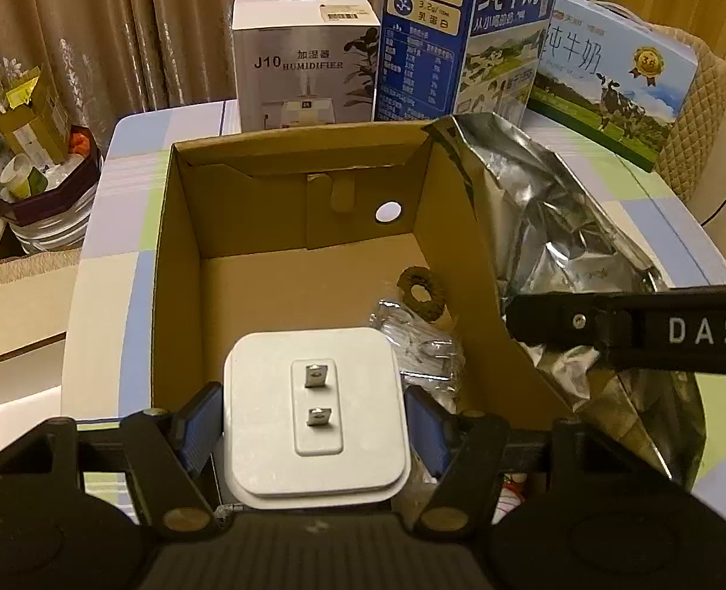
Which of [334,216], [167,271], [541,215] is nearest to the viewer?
[541,215]

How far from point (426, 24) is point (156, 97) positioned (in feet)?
4.27

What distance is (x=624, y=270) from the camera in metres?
0.14

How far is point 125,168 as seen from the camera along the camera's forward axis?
46.2cm

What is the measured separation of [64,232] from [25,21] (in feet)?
2.75

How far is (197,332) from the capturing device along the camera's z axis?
30.9cm

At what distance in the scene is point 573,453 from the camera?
79 millimetres

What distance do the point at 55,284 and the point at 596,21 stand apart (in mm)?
996

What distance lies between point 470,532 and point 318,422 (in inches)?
2.89

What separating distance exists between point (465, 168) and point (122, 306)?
0.32m

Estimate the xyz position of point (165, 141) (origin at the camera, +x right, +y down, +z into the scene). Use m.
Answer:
(-0.248, -0.197, 0.499)

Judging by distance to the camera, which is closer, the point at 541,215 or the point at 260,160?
the point at 541,215

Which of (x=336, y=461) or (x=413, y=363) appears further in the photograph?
(x=413, y=363)

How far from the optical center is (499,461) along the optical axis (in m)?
0.08

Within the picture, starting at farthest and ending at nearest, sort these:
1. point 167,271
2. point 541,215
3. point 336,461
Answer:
point 167,271, point 541,215, point 336,461

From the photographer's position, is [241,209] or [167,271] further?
[241,209]

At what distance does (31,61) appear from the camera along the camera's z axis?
3.311 feet

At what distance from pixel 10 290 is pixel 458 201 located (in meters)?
0.81

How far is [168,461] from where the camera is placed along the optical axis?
74 millimetres

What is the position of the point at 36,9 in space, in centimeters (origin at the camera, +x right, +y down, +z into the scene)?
(-100.8, -91.5, 88.3)

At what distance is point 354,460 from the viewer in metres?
0.12

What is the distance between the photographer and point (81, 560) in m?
0.04

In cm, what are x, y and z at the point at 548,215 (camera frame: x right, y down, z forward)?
(7.0, -2.9, 15.3)
